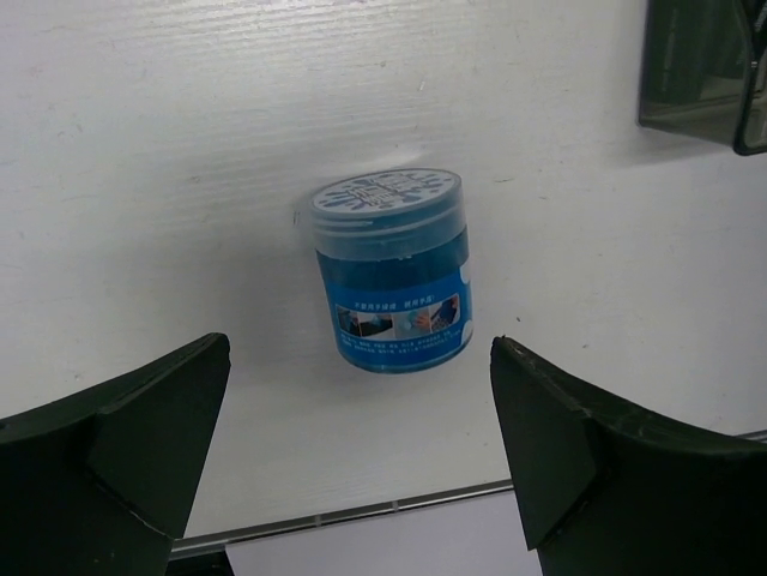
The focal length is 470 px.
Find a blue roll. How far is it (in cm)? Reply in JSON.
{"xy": [392, 270], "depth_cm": 17.5}
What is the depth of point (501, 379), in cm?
13.7
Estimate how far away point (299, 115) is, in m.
0.21
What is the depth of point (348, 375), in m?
0.27
